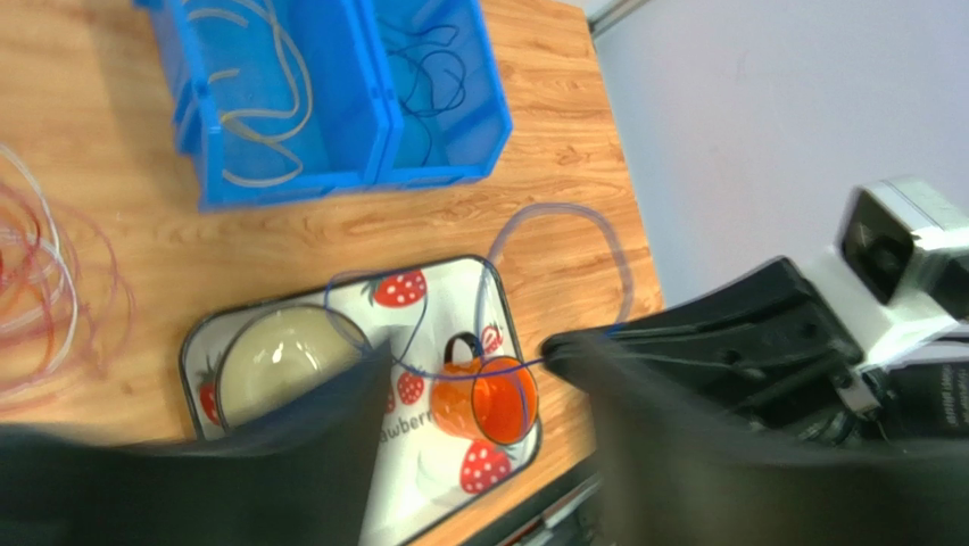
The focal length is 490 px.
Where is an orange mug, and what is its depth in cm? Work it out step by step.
Location: (493, 418)
Endpoints: (442, 377), (537, 410)
Span in the image = √((537 - 442)² + (410 - 377)²) = 101 px
Real span ≈ 10.6 cm
Distance = focal length · real span / span in the image = 490 · 10.6 / 101 = 51.4 cm
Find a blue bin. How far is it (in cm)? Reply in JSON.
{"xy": [213, 33], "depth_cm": 46.4}
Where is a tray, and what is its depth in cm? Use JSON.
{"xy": [419, 494], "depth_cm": 51.0}
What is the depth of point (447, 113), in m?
0.604
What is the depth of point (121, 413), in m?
0.373
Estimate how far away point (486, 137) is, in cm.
56.2
